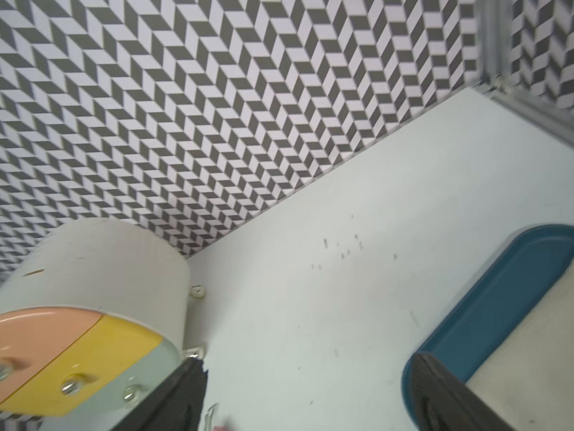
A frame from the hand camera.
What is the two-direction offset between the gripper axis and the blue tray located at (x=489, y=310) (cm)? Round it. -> 18 centimeters right, 7 centimeters down
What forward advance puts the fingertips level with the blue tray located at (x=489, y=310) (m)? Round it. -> ~0.10 meters
